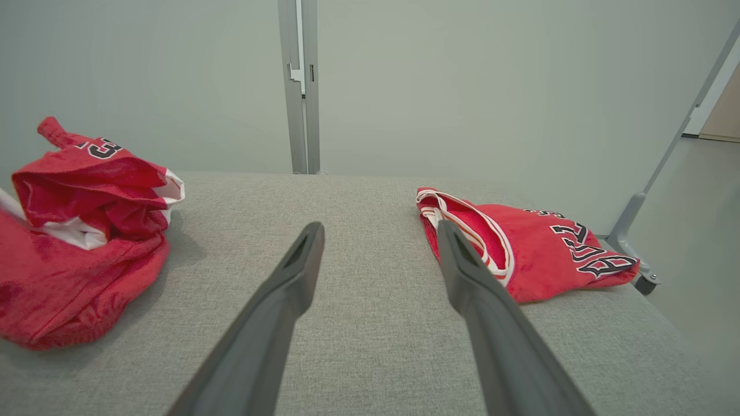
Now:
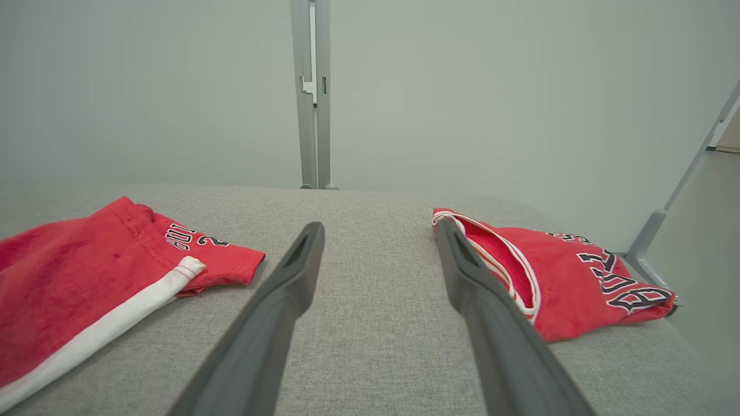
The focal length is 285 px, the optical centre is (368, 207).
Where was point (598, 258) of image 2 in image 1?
[570, 230]
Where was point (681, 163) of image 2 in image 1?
[659, 147]
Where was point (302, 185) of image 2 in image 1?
[292, 169]
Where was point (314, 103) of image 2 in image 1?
[303, 93]
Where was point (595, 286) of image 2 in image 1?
[566, 255]
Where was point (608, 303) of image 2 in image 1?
[578, 269]
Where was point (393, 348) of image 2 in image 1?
[378, 310]
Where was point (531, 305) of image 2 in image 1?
[503, 267]
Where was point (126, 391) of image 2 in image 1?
[129, 352]
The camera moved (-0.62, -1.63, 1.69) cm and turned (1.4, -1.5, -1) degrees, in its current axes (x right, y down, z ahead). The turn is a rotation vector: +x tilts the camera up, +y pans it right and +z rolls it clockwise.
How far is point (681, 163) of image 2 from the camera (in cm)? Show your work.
In image 1: (659, 147)
Lens distortion: too large to triangulate
Depth by eye ~ 70.9 cm
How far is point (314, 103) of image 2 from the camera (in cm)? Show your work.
In image 1: (303, 93)
Lens distortion: small
Without the rotation = (303, 93) rotated by (-1.4, 1.5, 1) degrees = (313, 101)
Parallax in y = 101 - 103 = -2 px, too small to triangulate
Depth by eye ~ 66.8 cm
